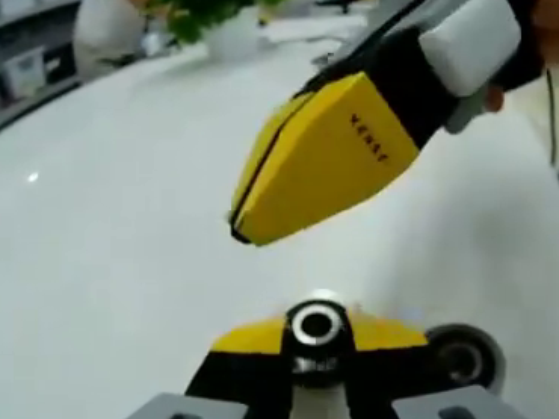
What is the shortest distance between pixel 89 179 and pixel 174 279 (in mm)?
205

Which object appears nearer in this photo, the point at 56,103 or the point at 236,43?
the point at 236,43

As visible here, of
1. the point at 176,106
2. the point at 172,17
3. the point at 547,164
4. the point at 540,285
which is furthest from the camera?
the point at 172,17

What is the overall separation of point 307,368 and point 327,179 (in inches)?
3.21

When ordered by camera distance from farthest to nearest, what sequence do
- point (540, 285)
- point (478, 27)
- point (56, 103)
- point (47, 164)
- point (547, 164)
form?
point (56, 103), point (47, 164), point (547, 164), point (540, 285), point (478, 27)

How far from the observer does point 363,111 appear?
73 millimetres

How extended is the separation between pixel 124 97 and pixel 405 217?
621 mm

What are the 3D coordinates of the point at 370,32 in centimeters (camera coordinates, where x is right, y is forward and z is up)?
(3.8, 11.6, 7.4)

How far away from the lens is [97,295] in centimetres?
17.7

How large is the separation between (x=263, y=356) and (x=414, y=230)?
13.8 centimetres

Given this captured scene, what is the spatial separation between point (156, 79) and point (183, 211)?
59.3 cm

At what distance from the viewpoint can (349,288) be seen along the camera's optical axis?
0.533ft

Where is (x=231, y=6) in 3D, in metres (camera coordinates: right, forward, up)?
(-0.117, 0.611, 0.447)

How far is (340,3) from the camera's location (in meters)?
1.655

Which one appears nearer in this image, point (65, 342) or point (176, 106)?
point (65, 342)

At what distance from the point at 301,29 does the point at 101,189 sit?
3.540 ft

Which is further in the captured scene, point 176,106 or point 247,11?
point 247,11

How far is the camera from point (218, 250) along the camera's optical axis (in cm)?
20.0

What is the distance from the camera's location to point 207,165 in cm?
29.2

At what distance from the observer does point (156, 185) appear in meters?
0.277

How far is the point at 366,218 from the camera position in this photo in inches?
8.03

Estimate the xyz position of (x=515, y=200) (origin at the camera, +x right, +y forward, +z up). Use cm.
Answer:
(17.1, 18.8, 0.2)

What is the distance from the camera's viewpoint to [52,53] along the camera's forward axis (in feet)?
5.964
